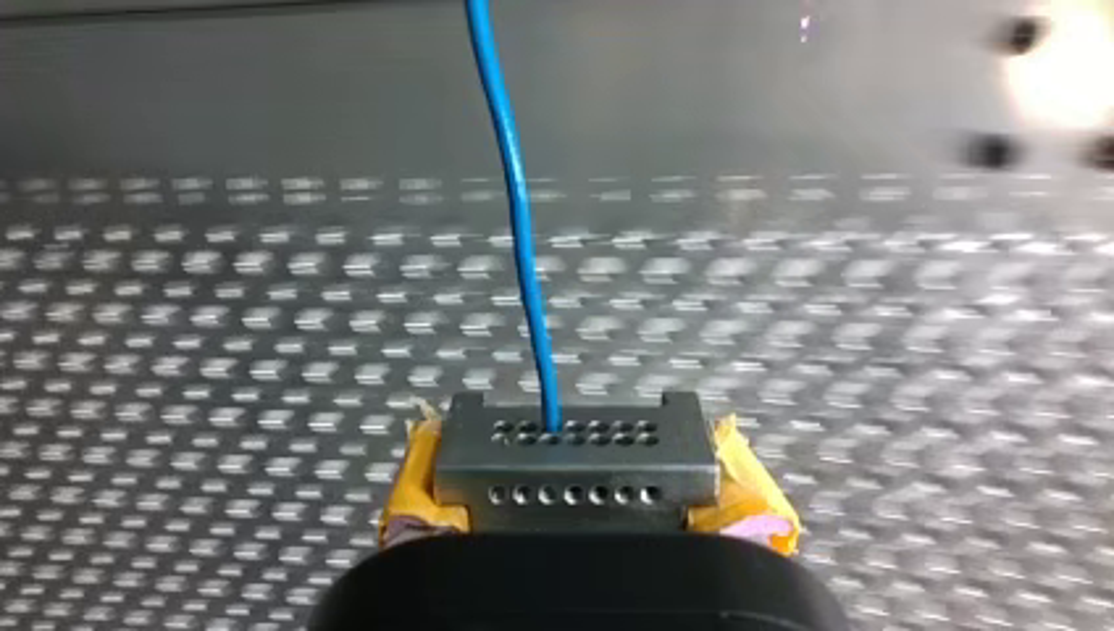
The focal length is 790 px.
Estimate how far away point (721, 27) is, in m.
0.218
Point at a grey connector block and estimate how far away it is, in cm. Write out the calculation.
Position in the image: (608, 477)
Edge pixels: (437, 461), (715, 461)
Apparent span = 715 - 437 = 278 px
Physical span ~ 4.0 cm
Distance from the camera = focal length * physical span / apparent span = 790 * 4.0 / 278 = 11.4 cm
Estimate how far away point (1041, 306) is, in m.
0.229
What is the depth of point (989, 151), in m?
0.216
